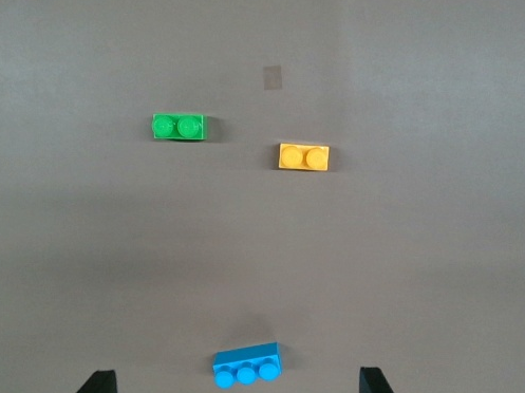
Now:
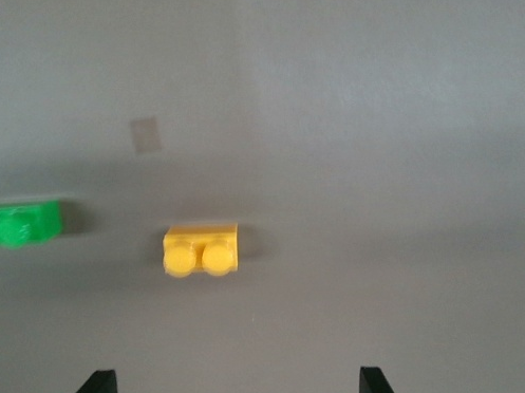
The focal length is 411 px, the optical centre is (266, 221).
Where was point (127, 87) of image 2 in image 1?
[265, 44]
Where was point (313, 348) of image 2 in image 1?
[369, 244]
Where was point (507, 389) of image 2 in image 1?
[513, 296]
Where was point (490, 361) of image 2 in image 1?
[501, 272]
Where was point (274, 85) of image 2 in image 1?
[363, 50]
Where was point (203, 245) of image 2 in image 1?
[306, 152]
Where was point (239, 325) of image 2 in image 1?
[319, 220]
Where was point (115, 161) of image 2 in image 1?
[251, 93]
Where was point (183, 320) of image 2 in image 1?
[280, 212]
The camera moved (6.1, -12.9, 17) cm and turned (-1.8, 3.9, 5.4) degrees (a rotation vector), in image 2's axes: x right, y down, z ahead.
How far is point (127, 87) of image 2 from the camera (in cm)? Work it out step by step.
Same point in image 1: (265, 44)
Lens distortion: small
With the camera's turn undone = (265, 44) rotated by (1.8, -3.9, -5.4) degrees = (219, 30)
Disparity in x = 219 − 127 = 92 px
Pixels from centre = 219 − 266 = -47 px
Depth = (focal length × move right − pixels from centre × move ahead) / disparity = (411 × 6.1 − (-47) × 17) / 92 = (2507.1 − (-799)) / 92 = 3306.1 / 92 = 35.9 cm
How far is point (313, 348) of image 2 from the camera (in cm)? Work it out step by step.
Same point in image 1: (369, 244)
Lens distortion: small
With the camera's turn undone = (369, 244) rotated by (1.8, -3.9, -5.4) degrees = (341, 223)
Disparity in y = 223 − 348 = -125 px
Pixels from centre = 223 − 221 = 2 px
Depth = (focal length × move down − pixels from centre × move ahead) / disparity = (411 × (-12.9) − 2 × 17) / (-125) = (-5301.9 − 34) / (-125) = -5335.9 / (-125) = 42.7 cm
